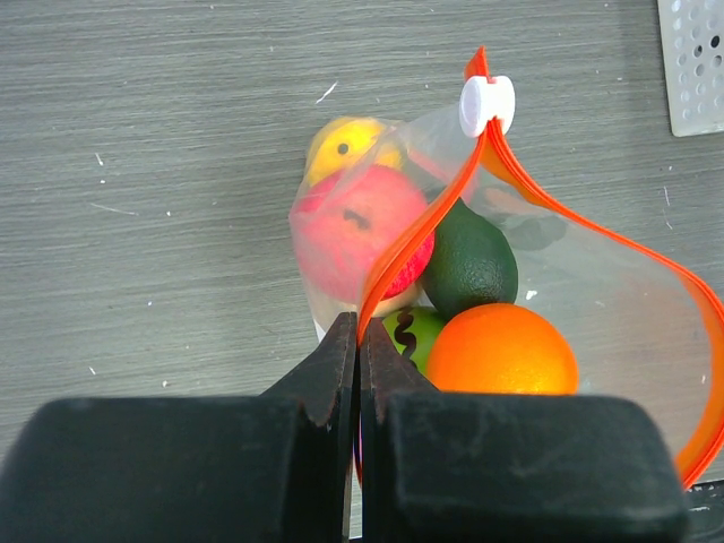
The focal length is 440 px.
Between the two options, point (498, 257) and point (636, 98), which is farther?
point (636, 98)

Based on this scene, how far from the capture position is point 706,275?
397mm

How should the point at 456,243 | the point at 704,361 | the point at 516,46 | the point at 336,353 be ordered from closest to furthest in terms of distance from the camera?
the point at 336,353 < the point at 456,243 < the point at 516,46 < the point at 704,361

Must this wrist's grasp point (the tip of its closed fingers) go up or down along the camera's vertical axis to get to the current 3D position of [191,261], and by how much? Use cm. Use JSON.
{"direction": "up", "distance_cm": 2.6}

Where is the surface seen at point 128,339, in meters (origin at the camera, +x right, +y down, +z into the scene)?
(-0.186, 0.053, 0.350)

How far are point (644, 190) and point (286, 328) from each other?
33.4 centimetres

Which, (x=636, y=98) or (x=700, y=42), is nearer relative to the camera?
(x=700, y=42)

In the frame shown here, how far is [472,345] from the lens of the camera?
23.5 centimetres

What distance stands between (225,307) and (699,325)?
0.42 m

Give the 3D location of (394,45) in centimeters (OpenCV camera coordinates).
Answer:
(2.6, -18.7, 36.3)

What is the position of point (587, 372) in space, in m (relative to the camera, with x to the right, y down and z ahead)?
(0.199, 0.088, 0.389)

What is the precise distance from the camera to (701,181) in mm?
394

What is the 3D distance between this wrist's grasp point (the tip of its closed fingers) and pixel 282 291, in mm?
220

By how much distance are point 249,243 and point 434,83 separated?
0.664 ft

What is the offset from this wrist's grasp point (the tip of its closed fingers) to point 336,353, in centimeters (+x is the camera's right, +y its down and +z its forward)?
(-0.4, 0.2, -4.2)

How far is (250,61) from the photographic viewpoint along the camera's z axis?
13.86 inches

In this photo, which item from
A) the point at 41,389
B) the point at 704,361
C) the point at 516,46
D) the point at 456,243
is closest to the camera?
the point at 456,243

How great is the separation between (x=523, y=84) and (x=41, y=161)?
1.291 feet

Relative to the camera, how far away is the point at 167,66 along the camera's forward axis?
0.35 m

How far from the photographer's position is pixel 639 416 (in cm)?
3.4

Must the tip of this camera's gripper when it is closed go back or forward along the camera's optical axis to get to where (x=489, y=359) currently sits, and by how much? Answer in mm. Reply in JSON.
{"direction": "forward", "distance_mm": 78}

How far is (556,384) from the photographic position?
223 mm

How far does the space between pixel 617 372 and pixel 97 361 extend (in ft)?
1.44

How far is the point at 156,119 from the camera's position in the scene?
0.35 m

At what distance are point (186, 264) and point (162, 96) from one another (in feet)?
0.44

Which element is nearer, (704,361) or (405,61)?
(405,61)

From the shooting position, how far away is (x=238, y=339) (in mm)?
358
